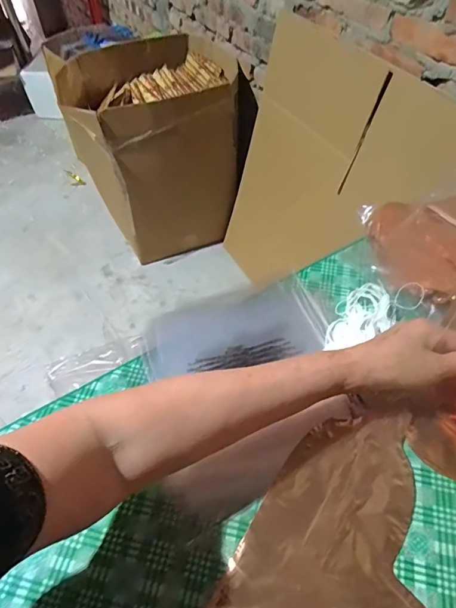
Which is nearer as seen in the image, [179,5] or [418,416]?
[418,416]

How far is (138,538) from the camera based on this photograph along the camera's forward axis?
358 millimetres

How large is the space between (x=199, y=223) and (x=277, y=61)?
0.559 m

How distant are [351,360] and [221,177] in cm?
107.6

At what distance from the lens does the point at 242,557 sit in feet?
1.144

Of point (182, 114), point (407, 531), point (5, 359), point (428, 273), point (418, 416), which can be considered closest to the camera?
point (407, 531)

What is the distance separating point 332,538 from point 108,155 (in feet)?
3.563

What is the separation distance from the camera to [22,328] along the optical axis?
132.9cm

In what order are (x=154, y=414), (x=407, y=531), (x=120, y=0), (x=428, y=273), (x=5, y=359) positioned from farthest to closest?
(x=120, y=0) > (x=5, y=359) > (x=428, y=273) > (x=407, y=531) > (x=154, y=414)

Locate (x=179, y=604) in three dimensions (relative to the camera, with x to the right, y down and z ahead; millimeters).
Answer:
(-40, 248, 330)

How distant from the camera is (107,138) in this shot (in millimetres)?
1091

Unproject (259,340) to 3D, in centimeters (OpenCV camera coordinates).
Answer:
(3.7, 4.3, 47.2)

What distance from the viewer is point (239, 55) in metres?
1.194

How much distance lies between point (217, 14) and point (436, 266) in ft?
3.640

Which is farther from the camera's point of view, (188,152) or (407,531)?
(188,152)

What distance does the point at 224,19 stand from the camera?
1170 millimetres

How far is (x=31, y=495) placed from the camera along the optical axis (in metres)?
0.229

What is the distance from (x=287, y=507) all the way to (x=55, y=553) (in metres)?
0.209

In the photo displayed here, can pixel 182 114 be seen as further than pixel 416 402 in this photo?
Yes

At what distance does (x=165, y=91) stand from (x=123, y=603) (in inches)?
54.30

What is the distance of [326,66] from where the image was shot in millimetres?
936

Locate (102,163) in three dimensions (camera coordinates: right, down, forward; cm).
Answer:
(-36.2, -40.3, 115.1)

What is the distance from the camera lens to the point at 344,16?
84.9cm
